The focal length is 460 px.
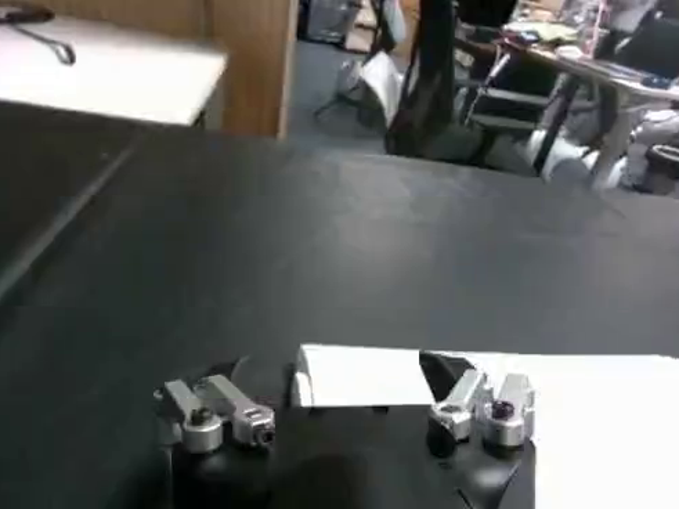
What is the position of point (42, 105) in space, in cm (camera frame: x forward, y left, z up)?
(53.0, 36.0, 18.0)

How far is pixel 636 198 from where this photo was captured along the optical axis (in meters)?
0.60

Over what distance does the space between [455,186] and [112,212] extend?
36.9 centimetres

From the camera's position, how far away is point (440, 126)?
5.314ft

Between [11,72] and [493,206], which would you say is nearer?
[493,206]

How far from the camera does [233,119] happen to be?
113.6 centimetres

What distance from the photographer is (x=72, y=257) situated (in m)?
0.31

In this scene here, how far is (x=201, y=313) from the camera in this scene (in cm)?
29.5

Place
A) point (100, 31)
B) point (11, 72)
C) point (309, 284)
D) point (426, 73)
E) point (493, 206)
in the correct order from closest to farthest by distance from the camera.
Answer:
point (309, 284) → point (493, 206) → point (11, 72) → point (100, 31) → point (426, 73)

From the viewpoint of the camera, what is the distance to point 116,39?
0.92m

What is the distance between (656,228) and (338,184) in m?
0.36

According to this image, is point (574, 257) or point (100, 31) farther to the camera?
point (100, 31)

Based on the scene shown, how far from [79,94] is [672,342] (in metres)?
0.72

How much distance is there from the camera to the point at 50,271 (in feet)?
0.98

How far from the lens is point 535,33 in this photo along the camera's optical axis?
206.3 centimetres

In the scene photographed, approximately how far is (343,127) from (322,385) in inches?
124.52

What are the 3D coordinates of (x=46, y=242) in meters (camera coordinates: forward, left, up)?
(0.322, 0.215, 0.009)

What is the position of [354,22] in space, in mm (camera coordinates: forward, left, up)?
(5342, -172, 2713)

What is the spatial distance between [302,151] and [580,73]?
1.59 metres

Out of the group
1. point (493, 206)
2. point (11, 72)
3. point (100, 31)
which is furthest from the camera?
point (100, 31)

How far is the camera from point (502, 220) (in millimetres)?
485

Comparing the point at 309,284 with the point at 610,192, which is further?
the point at 610,192

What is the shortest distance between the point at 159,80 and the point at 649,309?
725 mm
